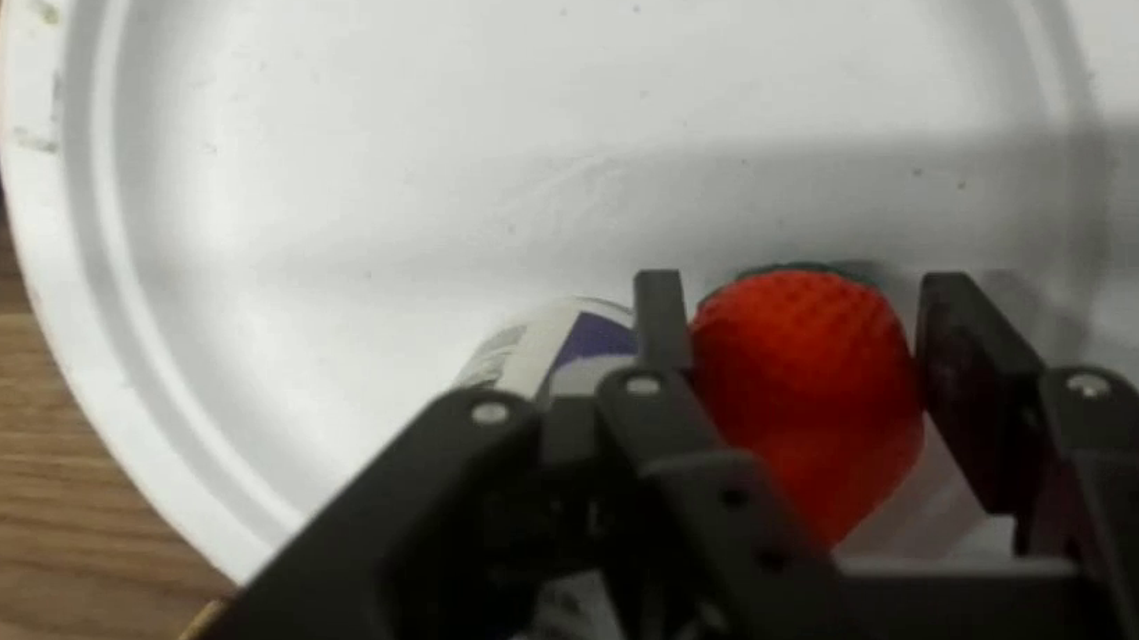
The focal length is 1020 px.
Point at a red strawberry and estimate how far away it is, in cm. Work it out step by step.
Location: (810, 386)
Opposite edges: (730, 282), (902, 479)
Size in the image = √((902 - 730)² + (479 - 282)²) = 262 px
Actual size ≈ 4.1 cm
Depth = focal length × actual size / size in the image = 1020 × 4.1 / 262 = 16.0 cm
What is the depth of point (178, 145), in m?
0.202
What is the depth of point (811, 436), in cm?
15.4
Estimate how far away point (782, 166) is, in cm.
18.8
